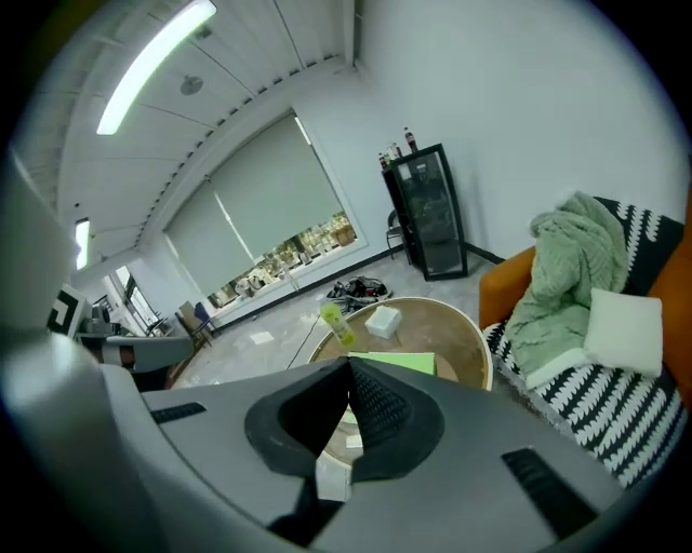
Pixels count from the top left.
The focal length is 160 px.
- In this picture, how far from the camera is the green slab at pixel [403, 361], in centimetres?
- Looks like 36.4 cm.
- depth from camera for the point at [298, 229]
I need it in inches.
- The depth is 94.9 in.
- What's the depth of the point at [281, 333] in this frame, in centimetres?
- Looks like 183.3 cm.
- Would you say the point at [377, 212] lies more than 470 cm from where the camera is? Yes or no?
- No
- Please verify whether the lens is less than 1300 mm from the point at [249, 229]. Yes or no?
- No
